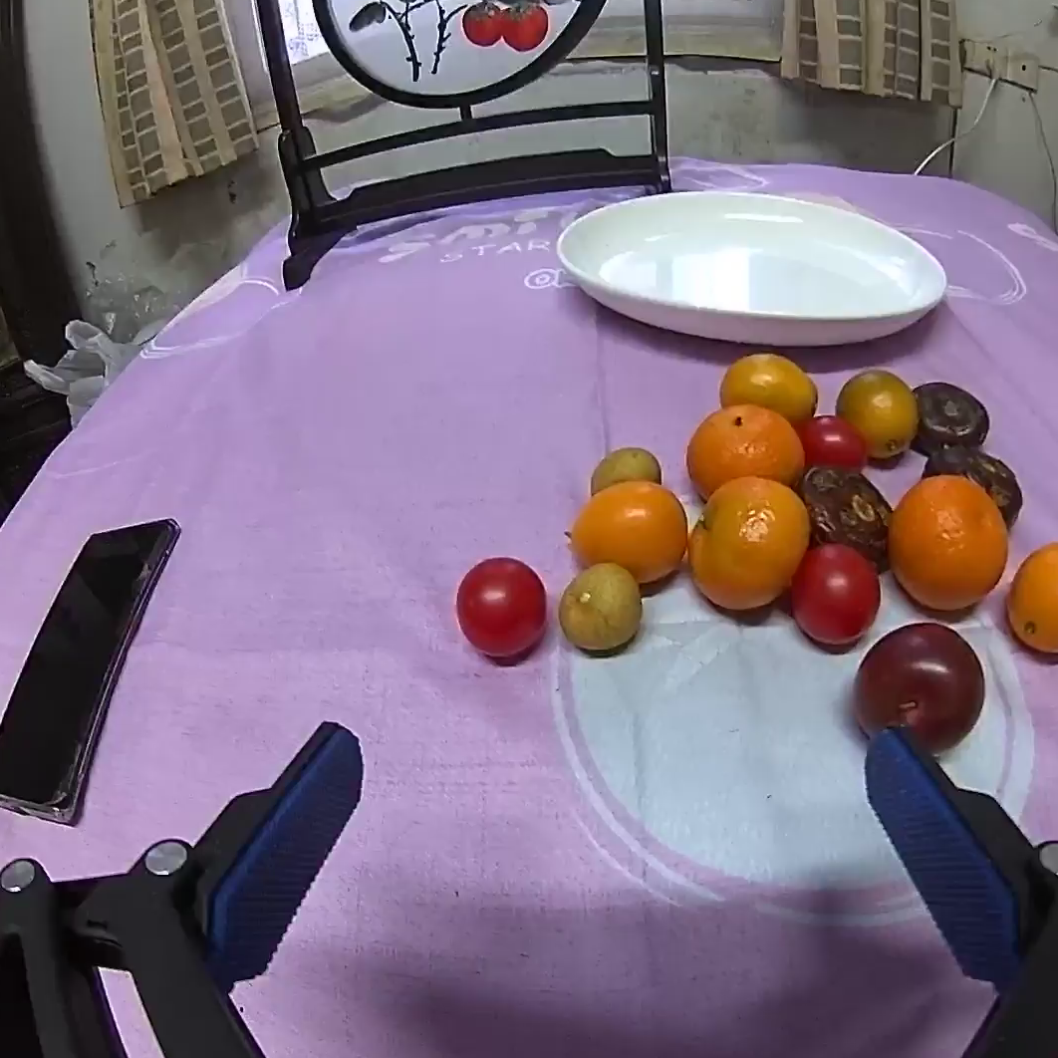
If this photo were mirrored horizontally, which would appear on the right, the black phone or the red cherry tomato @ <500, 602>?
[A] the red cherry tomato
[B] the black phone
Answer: [B] the black phone
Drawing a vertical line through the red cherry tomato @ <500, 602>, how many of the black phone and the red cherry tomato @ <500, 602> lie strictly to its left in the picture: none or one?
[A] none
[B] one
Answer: [B] one
